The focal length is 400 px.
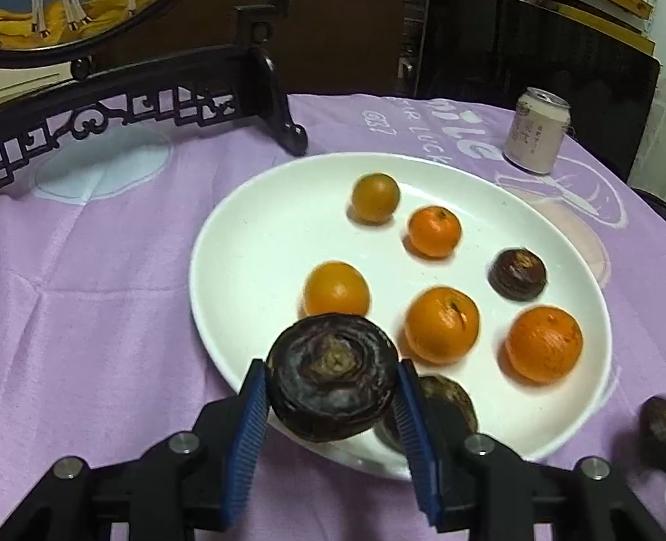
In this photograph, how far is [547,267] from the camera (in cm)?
26.1

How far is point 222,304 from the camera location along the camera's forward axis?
0.659ft

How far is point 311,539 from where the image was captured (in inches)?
5.50

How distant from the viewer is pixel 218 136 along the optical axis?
0.389 m

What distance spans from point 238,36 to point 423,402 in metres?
0.363

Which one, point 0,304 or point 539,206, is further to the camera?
point 539,206

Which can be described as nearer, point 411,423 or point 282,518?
point 411,423

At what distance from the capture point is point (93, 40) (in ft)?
0.794

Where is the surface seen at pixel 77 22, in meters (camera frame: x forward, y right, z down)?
(0.222, -0.205, -0.199)

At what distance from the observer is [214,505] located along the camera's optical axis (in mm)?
62

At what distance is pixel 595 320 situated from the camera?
0.685 ft

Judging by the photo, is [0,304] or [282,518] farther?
[0,304]

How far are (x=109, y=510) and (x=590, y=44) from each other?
4.523 feet

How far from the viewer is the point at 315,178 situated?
11.63 inches

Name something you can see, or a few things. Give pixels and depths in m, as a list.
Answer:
- white plate [253, 220]: 0.260 m
- purple cloth [72, 375]: 0.178 m

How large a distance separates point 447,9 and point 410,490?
1035 millimetres

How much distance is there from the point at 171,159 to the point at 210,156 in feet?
0.126

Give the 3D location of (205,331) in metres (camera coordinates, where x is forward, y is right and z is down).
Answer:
(0.172, -0.057, 0.027)
